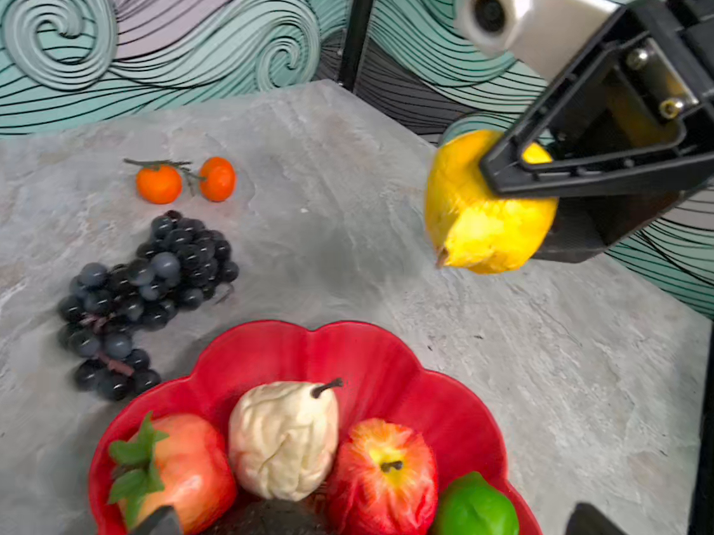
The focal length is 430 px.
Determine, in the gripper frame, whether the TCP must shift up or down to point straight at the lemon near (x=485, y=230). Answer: Go up.
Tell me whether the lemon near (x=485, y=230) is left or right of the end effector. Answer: For the lemon near (x=485, y=230), it's right.
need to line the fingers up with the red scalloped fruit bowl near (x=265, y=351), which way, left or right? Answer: That's left.
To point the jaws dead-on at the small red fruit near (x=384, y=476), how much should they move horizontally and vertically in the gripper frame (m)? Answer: Shift 0.006 m right and 0.116 m down.
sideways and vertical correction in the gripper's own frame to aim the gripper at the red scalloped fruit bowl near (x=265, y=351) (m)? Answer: You'd move 0.079 m left and 0.099 m down.
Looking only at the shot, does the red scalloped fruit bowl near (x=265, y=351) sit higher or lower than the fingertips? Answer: The red scalloped fruit bowl near (x=265, y=351) is higher in the shot.
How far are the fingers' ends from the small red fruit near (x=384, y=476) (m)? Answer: It's 0.156 m.
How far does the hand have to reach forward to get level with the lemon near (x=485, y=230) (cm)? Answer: Estimated 8.1 cm.
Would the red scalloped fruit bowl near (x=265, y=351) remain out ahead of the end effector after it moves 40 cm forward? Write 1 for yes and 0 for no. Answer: 0
